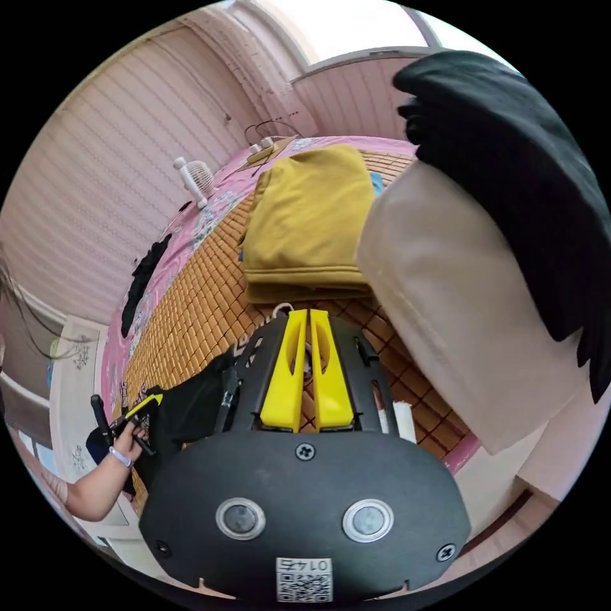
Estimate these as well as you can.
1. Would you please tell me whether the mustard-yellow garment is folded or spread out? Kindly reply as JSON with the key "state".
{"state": "folded"}
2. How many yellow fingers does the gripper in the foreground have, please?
Two yellow fingers
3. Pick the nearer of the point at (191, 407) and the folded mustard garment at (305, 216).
The folded mustard garment.
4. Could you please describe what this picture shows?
A fisheye view from a gripper with yellow fingers shows clothes lying on a bed with a brown woven mat, in a room with pink striped walls, while a person's hand holds another device at the left.
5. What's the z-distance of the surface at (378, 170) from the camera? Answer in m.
0.341 m.
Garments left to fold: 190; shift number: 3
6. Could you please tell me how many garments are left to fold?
190 garments
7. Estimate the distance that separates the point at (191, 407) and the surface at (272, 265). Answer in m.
0.333 m.
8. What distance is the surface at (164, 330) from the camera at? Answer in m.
0.494 m.
